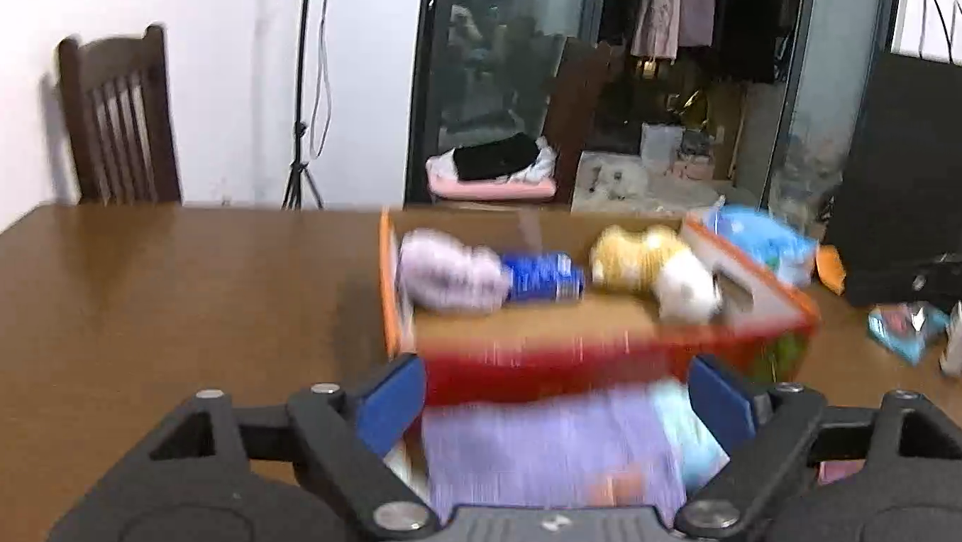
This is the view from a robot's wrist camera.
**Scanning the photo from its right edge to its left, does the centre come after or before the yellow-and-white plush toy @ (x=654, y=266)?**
After

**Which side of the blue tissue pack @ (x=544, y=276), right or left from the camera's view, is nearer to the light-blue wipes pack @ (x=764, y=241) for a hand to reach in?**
Right

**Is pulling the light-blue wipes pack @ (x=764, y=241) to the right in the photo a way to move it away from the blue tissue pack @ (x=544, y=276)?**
Yes

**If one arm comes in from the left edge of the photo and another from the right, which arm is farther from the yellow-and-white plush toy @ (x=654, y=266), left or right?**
Left

